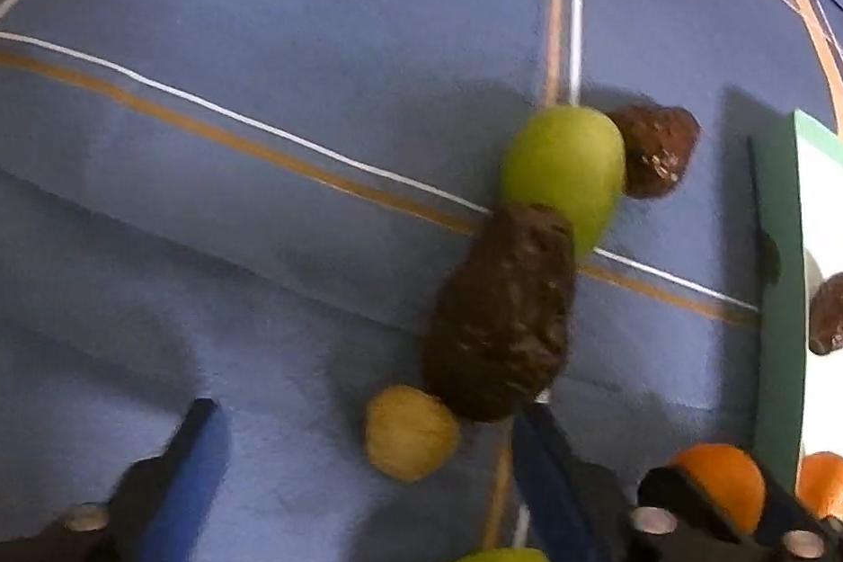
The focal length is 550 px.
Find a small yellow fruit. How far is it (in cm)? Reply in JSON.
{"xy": [411, 432], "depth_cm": 12.6}
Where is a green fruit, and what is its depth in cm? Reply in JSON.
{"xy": [563, 173], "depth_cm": 13.9}
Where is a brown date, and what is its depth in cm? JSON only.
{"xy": [653, 149], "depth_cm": 15.9}
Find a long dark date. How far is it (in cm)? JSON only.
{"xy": [501, 326], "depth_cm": 12.7}
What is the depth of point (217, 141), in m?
0.151
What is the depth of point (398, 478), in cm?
13.1
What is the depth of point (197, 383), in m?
0.136
